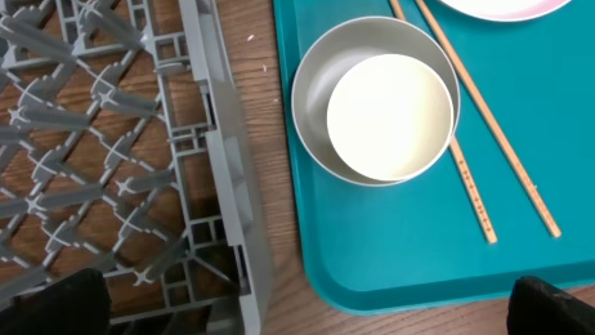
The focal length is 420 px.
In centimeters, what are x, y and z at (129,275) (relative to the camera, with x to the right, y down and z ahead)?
(-12.8, 8.2, 32.8)

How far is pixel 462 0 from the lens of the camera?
327 mm

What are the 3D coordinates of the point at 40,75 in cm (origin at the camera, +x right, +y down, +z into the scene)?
(-19.8, -7.1, 32.3)

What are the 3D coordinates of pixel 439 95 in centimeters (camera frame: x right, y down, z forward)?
(8.6, -4.3, 24.8)

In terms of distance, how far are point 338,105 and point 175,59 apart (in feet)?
0.458

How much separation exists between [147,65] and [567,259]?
38.0 cm

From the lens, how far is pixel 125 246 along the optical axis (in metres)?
0.327

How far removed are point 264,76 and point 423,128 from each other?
0.462ft

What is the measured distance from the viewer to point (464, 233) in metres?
0.344

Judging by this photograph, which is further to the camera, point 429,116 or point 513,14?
point 513,14

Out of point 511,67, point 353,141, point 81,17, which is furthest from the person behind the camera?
point 511,67

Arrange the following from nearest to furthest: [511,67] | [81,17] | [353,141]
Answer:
[353,141]
[81,17]
[511,67]

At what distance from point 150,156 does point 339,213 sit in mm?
156

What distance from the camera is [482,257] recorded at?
0.346m

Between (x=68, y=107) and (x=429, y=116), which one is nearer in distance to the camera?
(x=429, y=116)

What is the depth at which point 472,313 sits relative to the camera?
0.352 meters

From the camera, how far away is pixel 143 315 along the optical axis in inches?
12.73

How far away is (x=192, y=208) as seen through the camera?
329mm

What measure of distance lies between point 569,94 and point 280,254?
10.93 inches

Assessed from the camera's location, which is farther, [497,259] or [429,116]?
[497,259]

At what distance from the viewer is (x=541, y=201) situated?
1.123 feet

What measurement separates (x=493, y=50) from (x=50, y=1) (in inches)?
13.84

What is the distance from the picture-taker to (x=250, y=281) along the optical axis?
0.787ft
